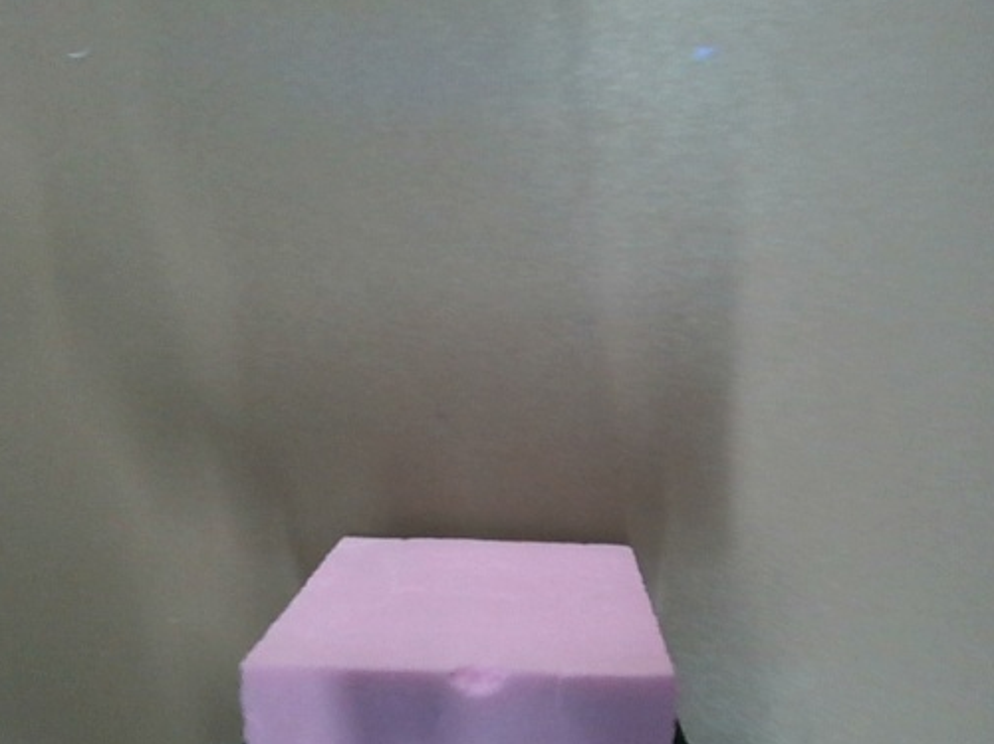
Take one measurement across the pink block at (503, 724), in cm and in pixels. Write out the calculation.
Actual size ≈ 6.3 cm
Endpoints: (247, 724), (671, 724)
Size in pixels = 671 - 247 = 424 px
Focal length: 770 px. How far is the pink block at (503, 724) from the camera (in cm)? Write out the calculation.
Depth = focal length × actual size / size in pixels = 770 × 6.3 / 424 = 11.4 cm
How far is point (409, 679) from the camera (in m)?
0.11
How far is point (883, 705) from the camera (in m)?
0.17
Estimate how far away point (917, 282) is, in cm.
15.6
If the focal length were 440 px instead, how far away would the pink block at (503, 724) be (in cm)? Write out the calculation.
Depth = focal length × actual size / size in pixels = 440 × 6.3 / 424 = 6.5 cm
